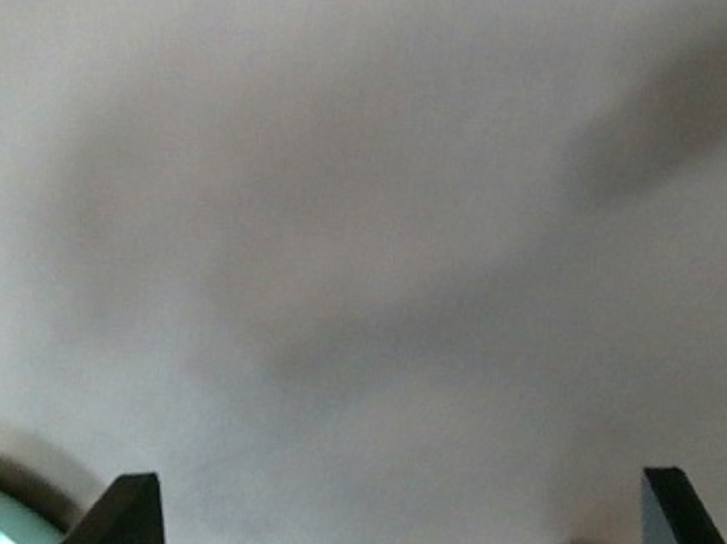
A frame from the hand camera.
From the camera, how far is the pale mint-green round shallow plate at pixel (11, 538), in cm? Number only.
41.6
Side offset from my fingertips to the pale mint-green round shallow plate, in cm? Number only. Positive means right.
-21.7
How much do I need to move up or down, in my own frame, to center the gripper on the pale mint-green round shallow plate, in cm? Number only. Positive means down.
+15.1
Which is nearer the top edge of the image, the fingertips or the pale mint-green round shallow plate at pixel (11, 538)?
the fingertips
